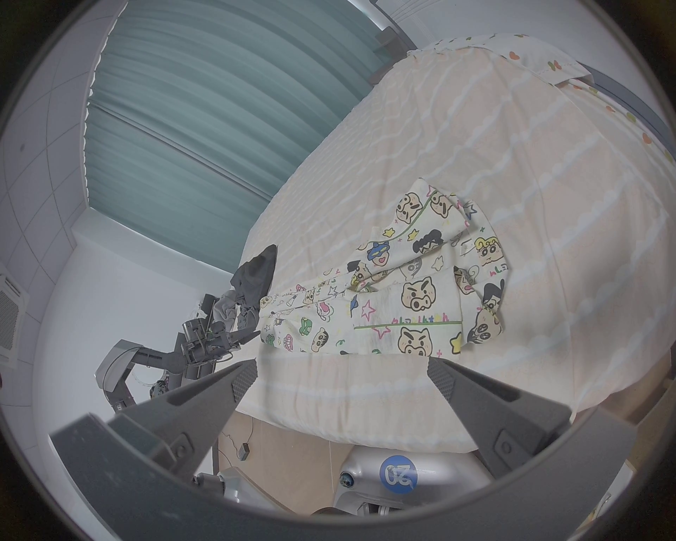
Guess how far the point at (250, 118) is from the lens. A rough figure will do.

It's 111 centimeters away.

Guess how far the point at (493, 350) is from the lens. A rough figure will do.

It's 15 centimeters away.

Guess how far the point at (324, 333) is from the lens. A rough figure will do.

It's 34 centimeters away.

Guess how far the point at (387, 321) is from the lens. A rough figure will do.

It's 24 centimeters away.

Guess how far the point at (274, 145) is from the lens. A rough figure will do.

It's 134 centimeters away.

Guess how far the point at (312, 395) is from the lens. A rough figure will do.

It's 31 centimeters away.

